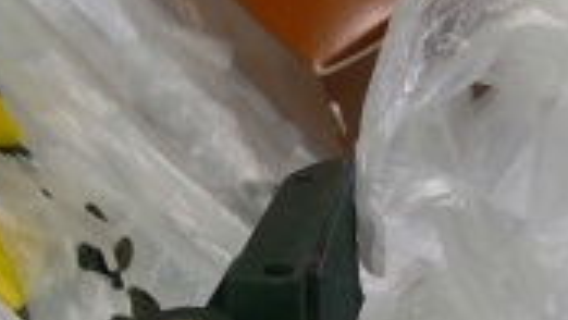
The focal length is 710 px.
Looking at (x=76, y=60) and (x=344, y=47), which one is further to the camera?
(x=76, y=60)

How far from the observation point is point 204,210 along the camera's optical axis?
0.182 metres

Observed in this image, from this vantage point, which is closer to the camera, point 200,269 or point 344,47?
point 344,47

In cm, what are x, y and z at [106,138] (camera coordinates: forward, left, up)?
(19.9, 4.5, 0.5)

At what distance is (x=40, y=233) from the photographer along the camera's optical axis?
17.5cm

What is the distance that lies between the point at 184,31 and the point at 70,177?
0.050 m

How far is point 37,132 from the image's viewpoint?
0.203 m

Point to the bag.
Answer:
(510,44)

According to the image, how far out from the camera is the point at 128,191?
0.189 metres

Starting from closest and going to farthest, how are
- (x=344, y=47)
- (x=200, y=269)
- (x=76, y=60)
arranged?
(x=344, y=47)
(x=200, y=269)
(x=76, y=60)

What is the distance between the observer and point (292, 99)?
165 millimetres

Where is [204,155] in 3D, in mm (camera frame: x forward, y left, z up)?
(191, 19, 1)

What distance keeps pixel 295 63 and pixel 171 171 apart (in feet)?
0.193

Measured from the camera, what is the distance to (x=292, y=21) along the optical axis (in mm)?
145

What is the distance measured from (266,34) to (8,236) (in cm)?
7.4

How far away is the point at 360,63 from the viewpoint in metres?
0.140

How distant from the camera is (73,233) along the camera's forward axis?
0.177 metres

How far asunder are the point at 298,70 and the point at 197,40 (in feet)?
0.209
